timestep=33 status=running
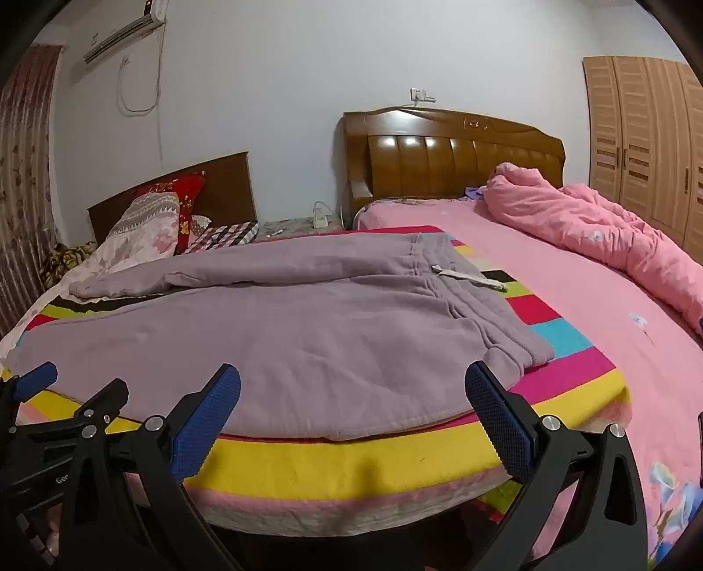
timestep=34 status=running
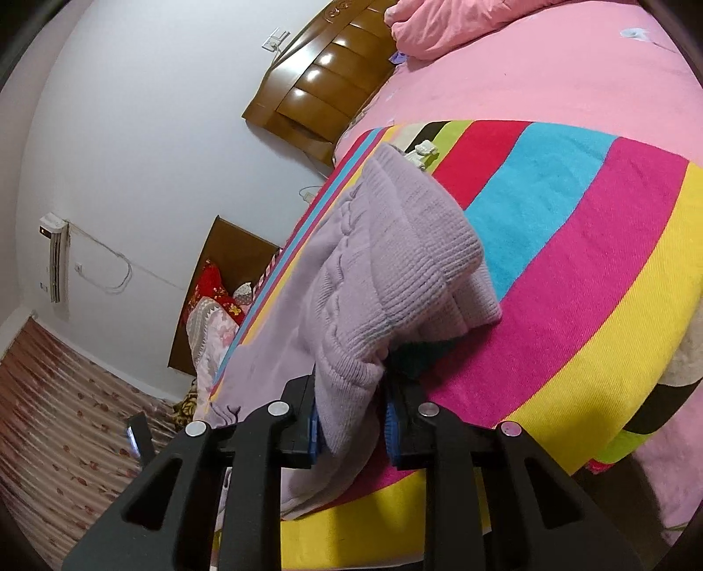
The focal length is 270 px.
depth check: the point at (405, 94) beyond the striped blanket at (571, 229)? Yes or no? Yes.
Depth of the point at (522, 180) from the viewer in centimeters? Somewhere near 13 cm.
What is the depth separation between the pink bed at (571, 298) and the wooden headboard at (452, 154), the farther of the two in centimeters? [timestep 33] The wooden headboard at (452, 154) is 102 cm farther back.
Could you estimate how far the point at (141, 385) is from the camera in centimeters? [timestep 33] Maybe 21 cm.
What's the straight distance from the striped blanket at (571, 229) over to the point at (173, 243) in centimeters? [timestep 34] Looks like 203 cm.
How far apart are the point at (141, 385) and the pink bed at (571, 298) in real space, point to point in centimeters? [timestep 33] About 77 cm apart.
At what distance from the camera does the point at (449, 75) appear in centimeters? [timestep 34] 52 cm from the camera.
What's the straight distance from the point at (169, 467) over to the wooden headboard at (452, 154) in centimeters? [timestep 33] Around 183 cm, point to point.
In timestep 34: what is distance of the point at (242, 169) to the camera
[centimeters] The camera is 146 cm from the point at (242, 169).
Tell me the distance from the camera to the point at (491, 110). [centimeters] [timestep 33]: It's roughly 149 cm from the lens.
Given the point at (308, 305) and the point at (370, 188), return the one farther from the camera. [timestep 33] The farther one is the point at (370, 188).
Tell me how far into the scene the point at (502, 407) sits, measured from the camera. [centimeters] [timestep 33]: 7 cm from the camera.
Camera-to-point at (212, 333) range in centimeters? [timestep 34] It's about 139 cm away.
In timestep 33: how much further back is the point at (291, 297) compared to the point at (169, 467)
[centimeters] Roughly 32 cm.
